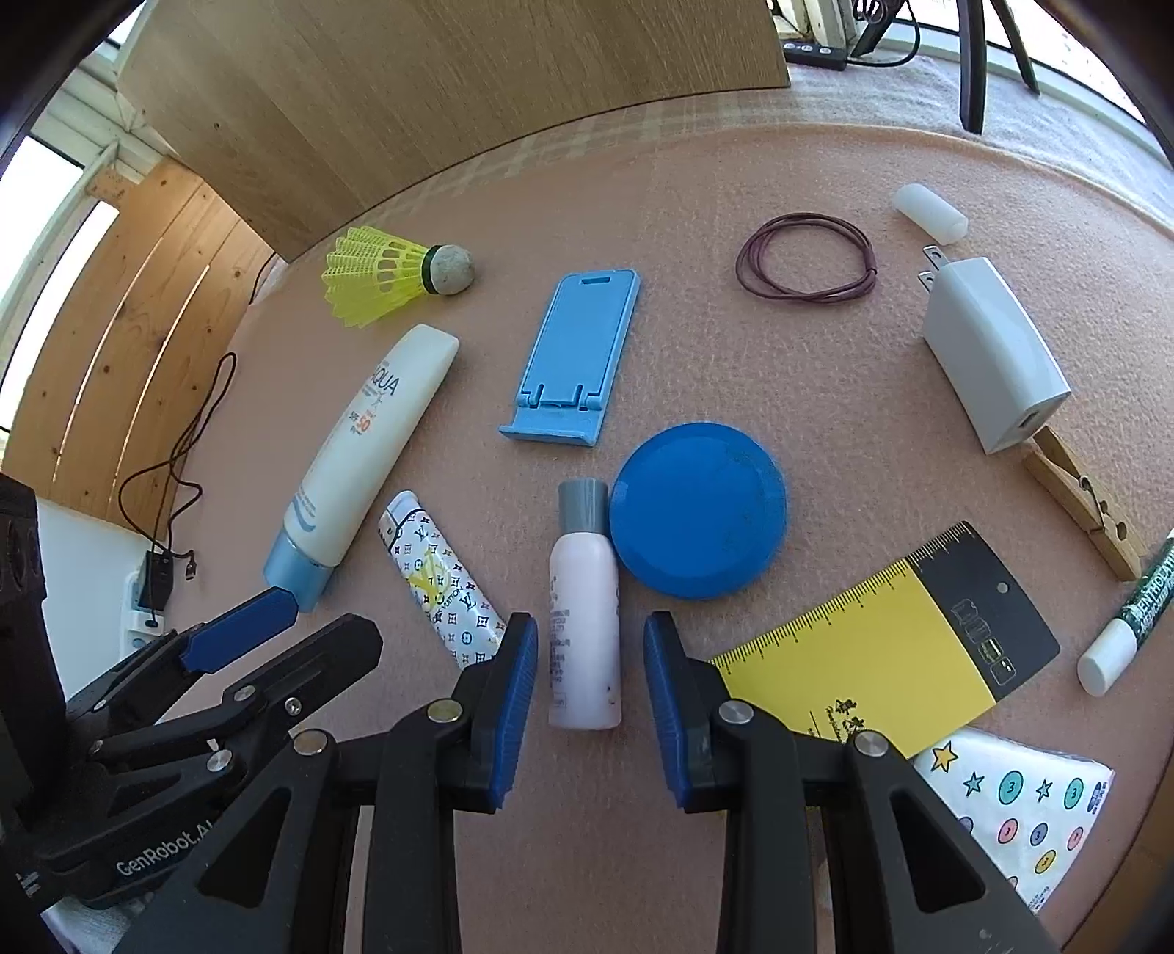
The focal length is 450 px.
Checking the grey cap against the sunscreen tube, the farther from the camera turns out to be the sunscreen tube.
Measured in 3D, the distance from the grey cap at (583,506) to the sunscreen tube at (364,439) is 0.106 m.
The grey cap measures 0.014 m across.
